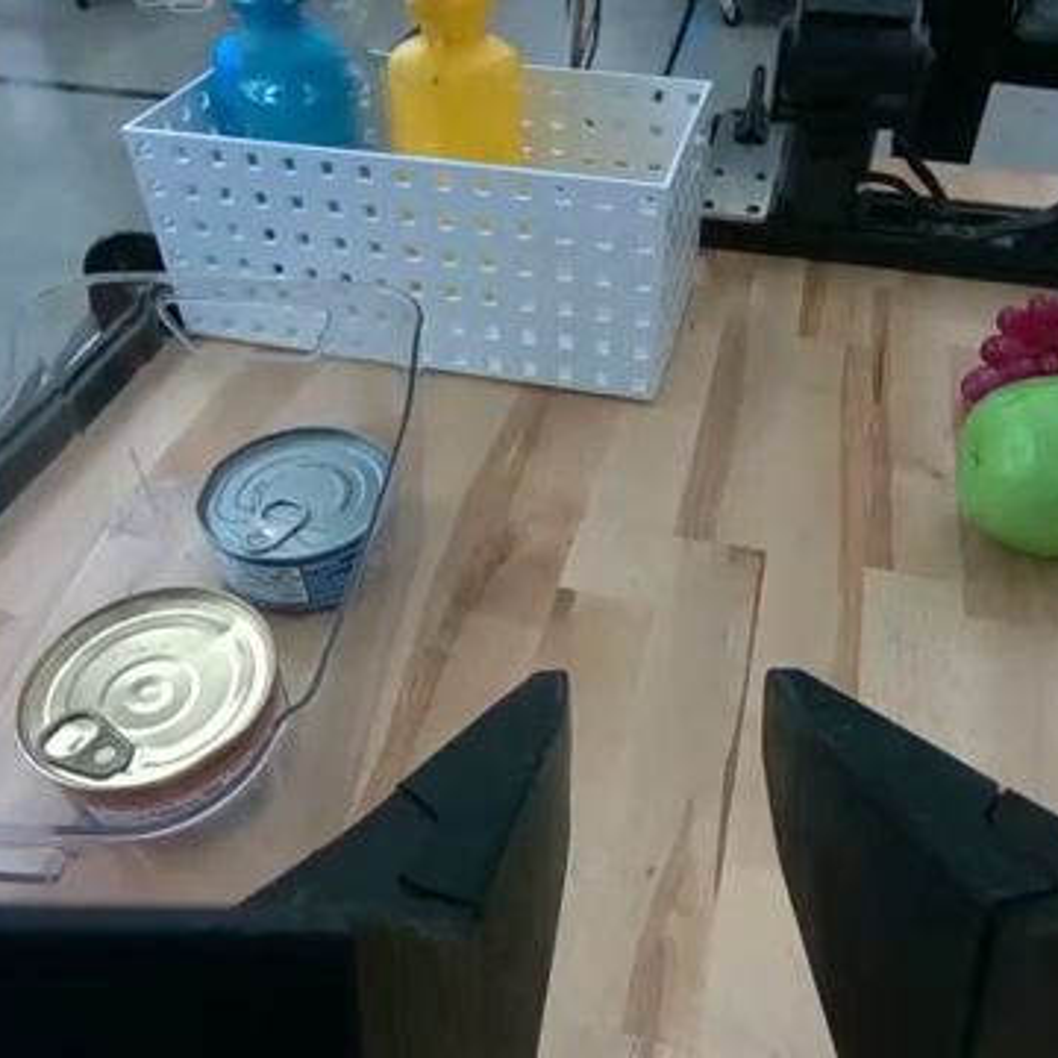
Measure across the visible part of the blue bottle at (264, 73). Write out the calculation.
Physical size ~ 7.7 cm
Opposite edges: (213, 73), (357, 73)
Apparent size = 357 - 213 = 144 px
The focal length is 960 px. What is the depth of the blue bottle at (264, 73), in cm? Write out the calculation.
Depth = focal length * physical size / apparent size = 960 * 7.7 / 144 = 51.3 cm
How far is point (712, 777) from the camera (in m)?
0.353
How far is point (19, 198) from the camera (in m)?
2.628
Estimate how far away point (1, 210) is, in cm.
258.1
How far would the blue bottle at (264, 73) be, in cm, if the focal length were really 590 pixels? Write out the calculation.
Depth = focal length * physical size / apparent size = 590 * 7.7 / 144 = 31.5 cm
